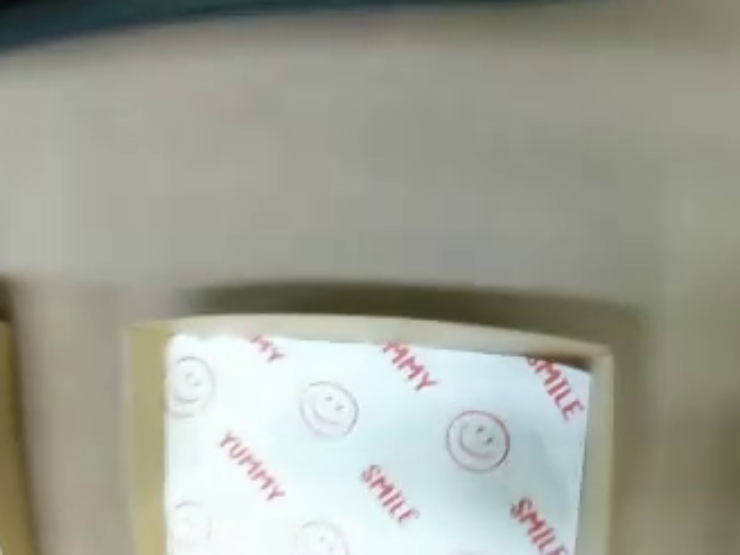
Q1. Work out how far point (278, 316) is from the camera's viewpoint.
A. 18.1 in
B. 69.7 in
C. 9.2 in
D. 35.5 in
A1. C

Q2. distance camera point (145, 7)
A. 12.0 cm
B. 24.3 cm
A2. B

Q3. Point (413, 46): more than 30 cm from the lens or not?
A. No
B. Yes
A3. A

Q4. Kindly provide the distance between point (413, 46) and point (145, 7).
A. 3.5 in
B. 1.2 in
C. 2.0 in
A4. A

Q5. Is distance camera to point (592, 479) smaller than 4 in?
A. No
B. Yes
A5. A

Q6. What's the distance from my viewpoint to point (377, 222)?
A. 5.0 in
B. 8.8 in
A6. B

